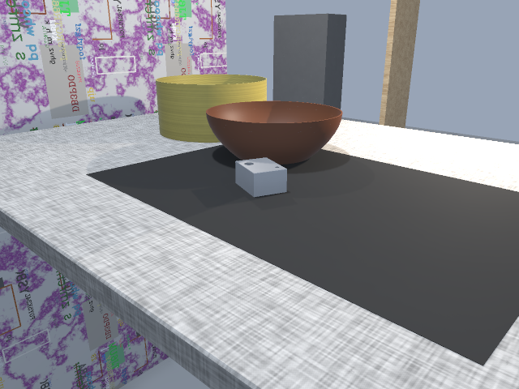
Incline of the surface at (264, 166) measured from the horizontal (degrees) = 0 degrees
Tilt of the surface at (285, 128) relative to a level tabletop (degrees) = 81 degrees
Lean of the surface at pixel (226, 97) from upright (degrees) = 0 degrees
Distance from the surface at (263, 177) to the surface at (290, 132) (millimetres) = 115 mm
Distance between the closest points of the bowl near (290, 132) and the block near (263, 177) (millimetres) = 37 mm
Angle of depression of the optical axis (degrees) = 20 degrees
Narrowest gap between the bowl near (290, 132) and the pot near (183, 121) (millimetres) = 7 mm
